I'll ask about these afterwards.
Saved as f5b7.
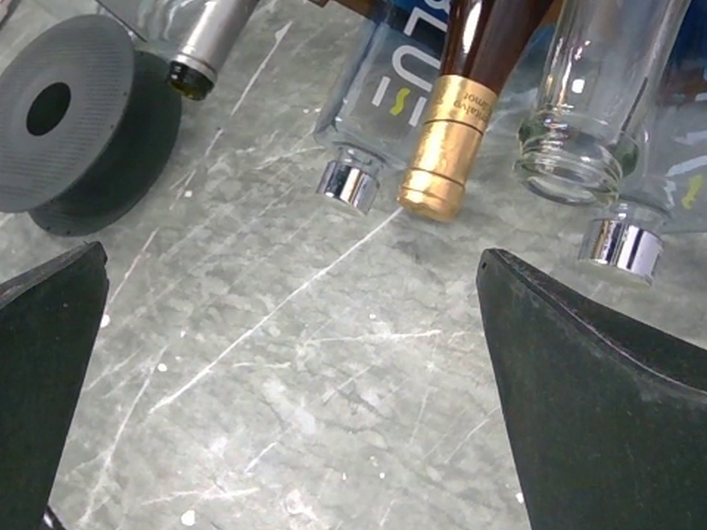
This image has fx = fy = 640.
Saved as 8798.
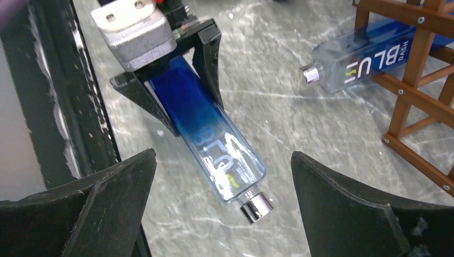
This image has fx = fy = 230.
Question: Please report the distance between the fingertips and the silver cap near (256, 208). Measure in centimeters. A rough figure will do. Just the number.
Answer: 11

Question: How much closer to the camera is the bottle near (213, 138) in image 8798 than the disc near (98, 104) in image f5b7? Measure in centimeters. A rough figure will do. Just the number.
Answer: 28

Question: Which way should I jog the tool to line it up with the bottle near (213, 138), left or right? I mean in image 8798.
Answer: left

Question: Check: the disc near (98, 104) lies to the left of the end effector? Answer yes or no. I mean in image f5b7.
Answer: yes

